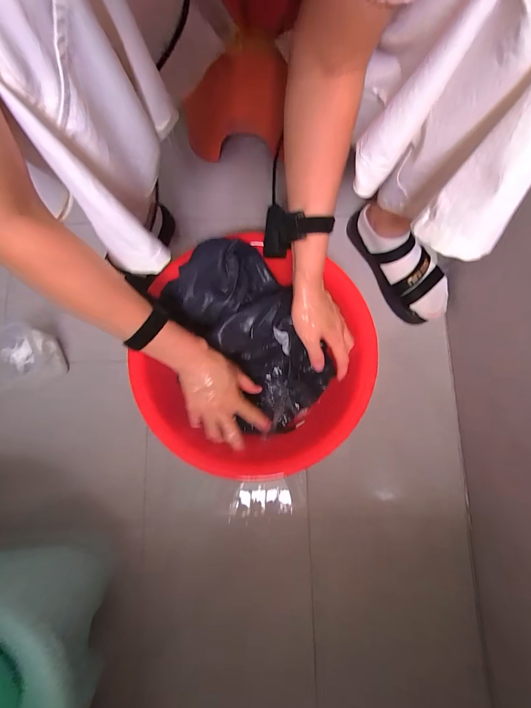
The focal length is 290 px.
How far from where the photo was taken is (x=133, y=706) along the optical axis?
0.497 meters

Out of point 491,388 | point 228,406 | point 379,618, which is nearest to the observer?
point 228,406

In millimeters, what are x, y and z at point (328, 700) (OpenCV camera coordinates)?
(113, 621, 524)

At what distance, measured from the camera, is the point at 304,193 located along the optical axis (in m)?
0.353

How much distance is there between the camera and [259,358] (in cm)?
54.7

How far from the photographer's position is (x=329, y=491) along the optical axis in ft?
2.241

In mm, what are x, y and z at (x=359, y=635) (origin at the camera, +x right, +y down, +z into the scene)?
(177, 528, 548)

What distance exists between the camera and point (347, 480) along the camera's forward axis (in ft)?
2.201

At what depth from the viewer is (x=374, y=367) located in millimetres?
450

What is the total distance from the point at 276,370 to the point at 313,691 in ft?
1.951

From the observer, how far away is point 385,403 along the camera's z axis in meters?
0.651

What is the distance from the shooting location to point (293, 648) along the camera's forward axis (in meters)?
0.581

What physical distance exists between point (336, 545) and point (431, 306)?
53.5cm

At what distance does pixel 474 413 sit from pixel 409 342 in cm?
17.8

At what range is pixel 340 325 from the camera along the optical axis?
432mm

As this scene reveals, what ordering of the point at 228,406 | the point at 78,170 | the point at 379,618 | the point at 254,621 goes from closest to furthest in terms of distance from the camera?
the point at 78,170
the point at 228,406
the point at 379,618
the point at 254,621

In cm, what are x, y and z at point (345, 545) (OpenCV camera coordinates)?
(17.1, 41.2, 62.8)

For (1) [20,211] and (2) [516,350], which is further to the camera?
(2) [516,350]

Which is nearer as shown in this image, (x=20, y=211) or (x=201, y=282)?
(x=20, y=211)

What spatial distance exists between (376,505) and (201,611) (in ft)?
1.393

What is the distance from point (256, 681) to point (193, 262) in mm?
776

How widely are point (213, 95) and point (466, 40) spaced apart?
0.519 metres

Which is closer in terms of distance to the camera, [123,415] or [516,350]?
[516,350]
